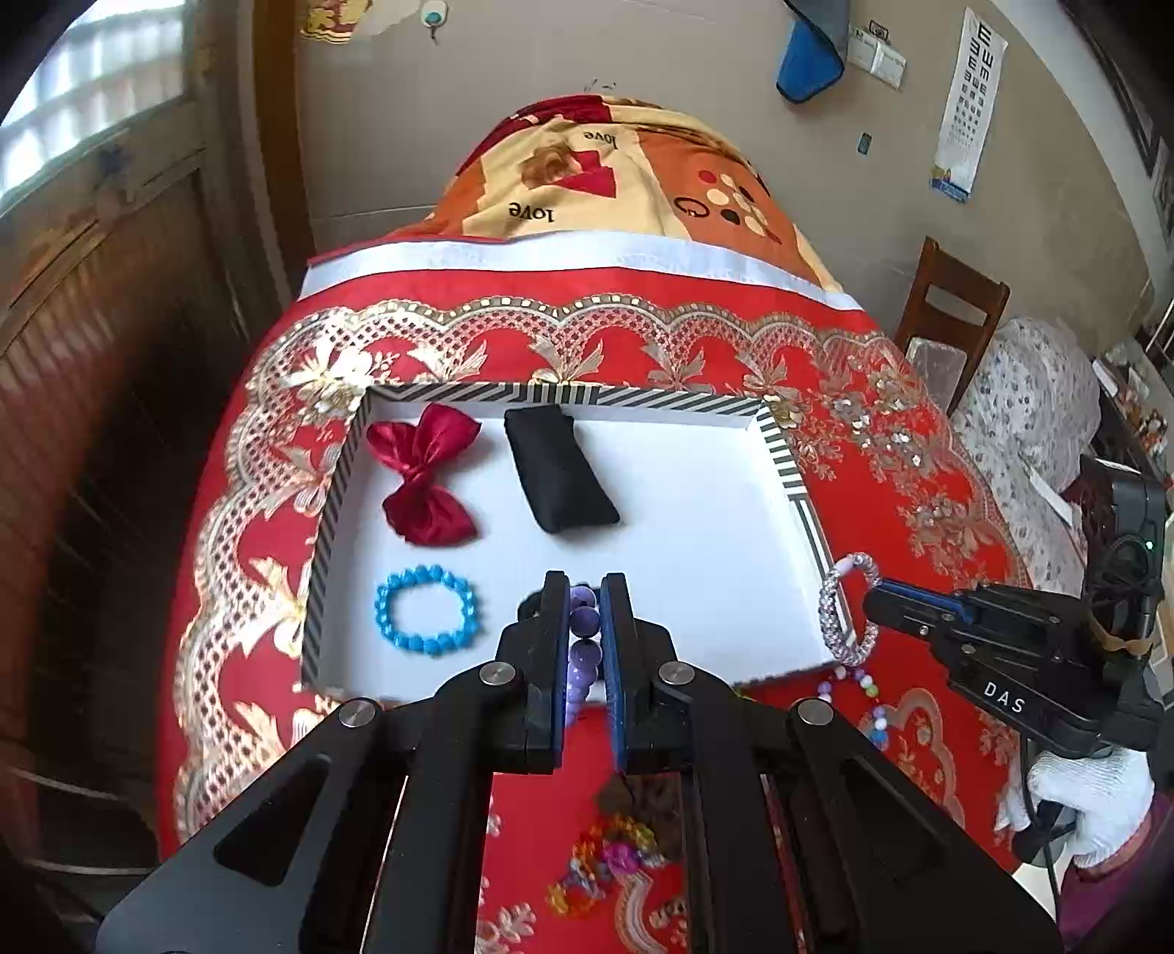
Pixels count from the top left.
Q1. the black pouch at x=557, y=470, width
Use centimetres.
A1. It's about 4.7 centimetres across.

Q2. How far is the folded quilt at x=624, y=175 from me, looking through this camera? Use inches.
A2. The folded quilt at x=624, y=175 sits about 19.1 inches away.

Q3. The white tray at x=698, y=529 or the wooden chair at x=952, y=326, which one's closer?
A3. Closer: the white tray

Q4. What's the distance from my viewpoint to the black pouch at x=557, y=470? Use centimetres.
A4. It's 29.7 centimetres away.

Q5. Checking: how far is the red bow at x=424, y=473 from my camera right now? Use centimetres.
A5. That's 29.4 centimetres.

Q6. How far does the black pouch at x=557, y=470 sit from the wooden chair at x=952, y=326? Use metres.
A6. I'd say 1.143 metres.

